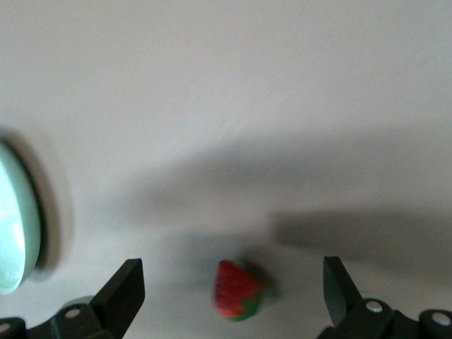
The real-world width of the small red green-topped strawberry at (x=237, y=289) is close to 0.031 m.
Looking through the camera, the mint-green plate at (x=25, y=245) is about 0.304 m away.
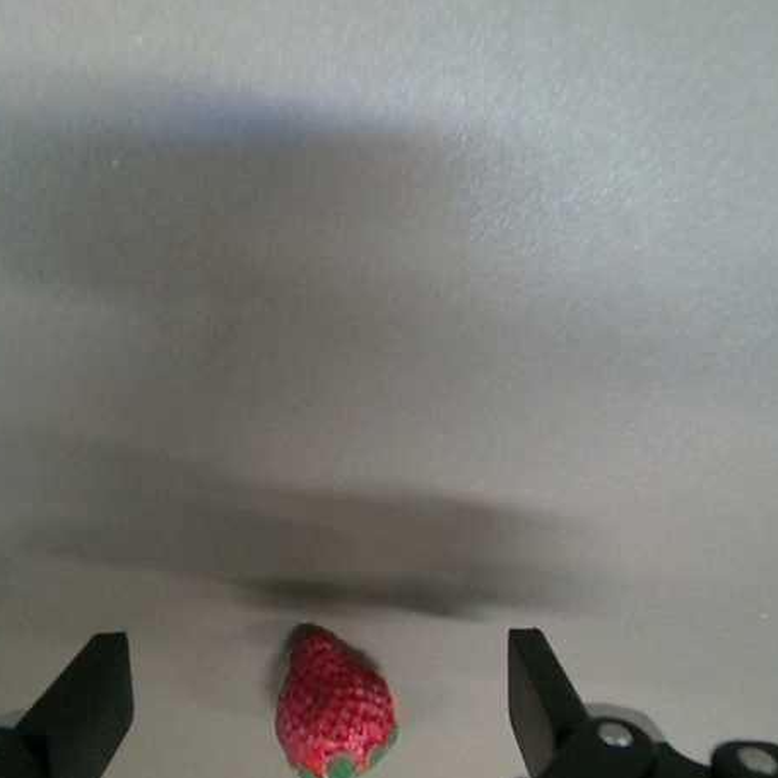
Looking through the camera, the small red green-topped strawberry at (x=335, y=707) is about 0.168 m away.
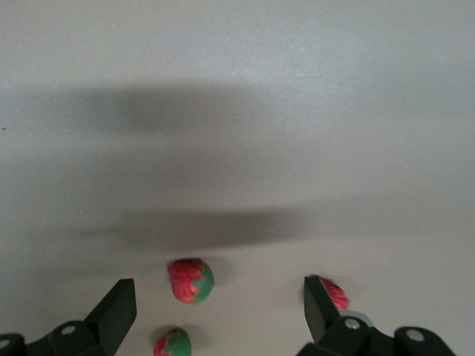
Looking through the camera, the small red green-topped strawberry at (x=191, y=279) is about 0.219 m away.
